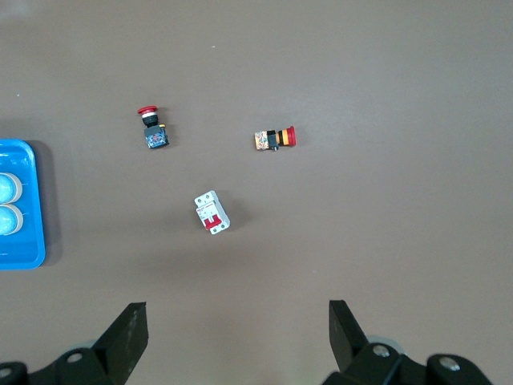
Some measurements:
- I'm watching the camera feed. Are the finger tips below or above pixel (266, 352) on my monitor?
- In the shot, the finger tips are above pixel (266, 352).
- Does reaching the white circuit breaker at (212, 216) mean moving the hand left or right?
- I'd say left.
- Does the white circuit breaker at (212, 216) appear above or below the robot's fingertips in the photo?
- The white circuit breaker at (212, 216) appears above the robot's fingertips in the photo.
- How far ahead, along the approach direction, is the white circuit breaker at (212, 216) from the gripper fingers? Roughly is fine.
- Looks like 41 cm.
